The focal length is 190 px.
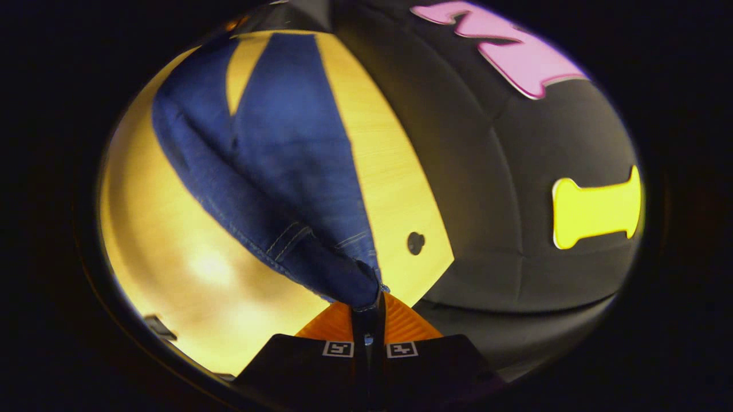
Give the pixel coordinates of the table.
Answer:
(171, 252)

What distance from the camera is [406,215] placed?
384 millimetres

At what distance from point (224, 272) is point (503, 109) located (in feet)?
1.503

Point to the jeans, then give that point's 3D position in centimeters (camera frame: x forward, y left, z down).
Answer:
[286, 171], at (23.1, 11.3, -6.2)

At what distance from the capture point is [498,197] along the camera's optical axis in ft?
0.934

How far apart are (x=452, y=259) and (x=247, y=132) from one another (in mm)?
580

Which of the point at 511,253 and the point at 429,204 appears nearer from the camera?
the point at 511,253

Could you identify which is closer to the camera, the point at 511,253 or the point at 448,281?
the point at 511,253

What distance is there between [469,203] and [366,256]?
0.258m

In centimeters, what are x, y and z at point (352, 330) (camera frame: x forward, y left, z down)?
(8.1, 0.8, 7.6)

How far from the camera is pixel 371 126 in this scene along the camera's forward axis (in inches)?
14.59

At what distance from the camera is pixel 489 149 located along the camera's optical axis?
0.244 meters

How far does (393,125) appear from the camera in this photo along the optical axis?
415mm

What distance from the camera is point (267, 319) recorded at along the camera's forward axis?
17.4cm

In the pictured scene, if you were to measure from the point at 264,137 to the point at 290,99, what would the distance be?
0.344 feet

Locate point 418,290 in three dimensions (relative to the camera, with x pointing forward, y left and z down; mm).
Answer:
(364, -114, 205)

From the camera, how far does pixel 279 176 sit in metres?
0.224

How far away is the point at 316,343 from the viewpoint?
6.1 centimetres
